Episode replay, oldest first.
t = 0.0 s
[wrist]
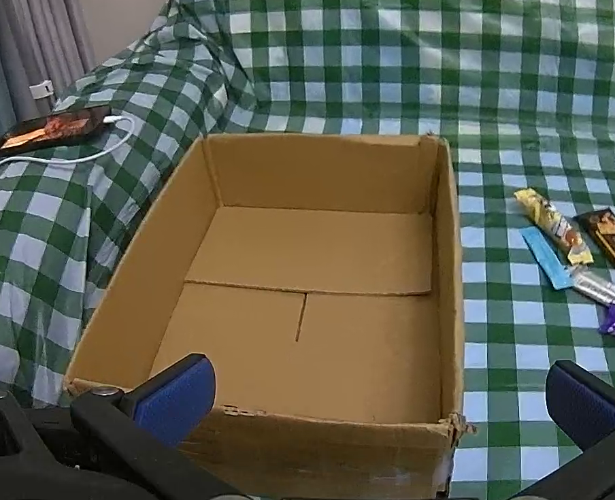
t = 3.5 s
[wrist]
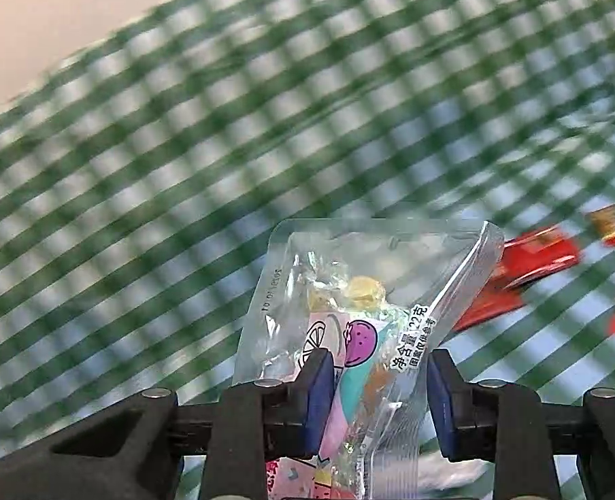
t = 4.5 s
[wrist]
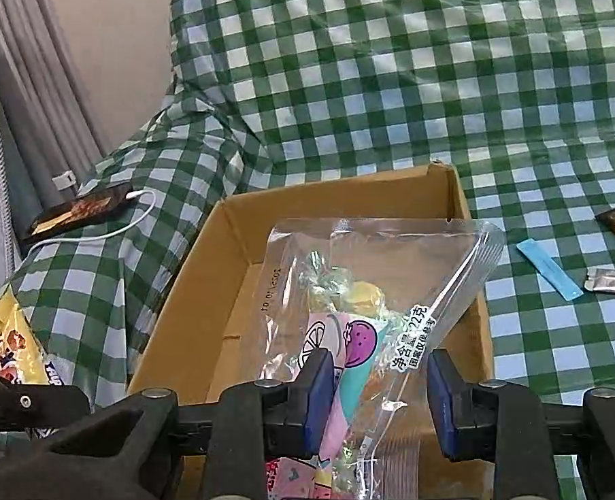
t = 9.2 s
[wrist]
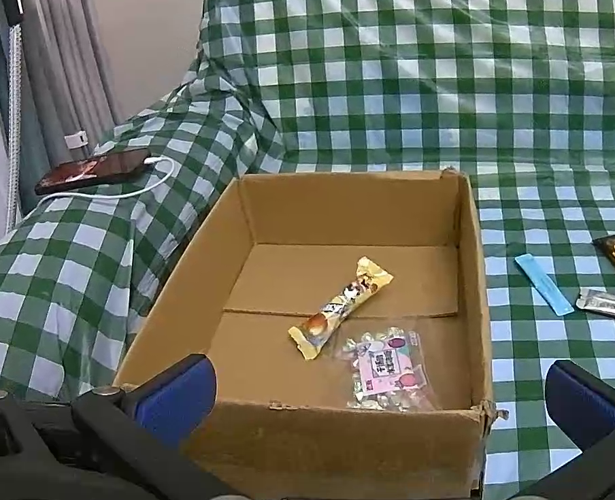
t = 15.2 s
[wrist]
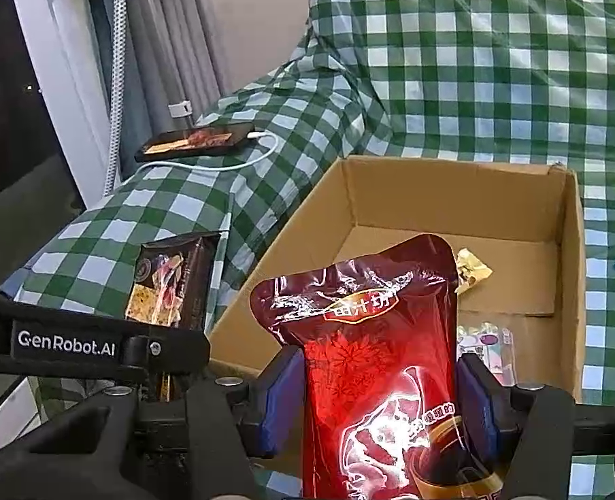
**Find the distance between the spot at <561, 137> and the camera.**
0.717 m

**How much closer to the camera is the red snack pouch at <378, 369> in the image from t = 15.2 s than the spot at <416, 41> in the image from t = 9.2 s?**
0.609 m

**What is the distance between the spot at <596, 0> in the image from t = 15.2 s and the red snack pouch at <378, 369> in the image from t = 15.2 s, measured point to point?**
0.739 m

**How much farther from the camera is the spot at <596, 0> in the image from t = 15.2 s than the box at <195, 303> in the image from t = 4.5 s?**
0.088 m

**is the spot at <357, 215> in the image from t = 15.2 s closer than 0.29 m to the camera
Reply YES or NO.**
NO

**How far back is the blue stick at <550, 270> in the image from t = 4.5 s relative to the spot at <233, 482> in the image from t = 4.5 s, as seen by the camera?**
0.470 m

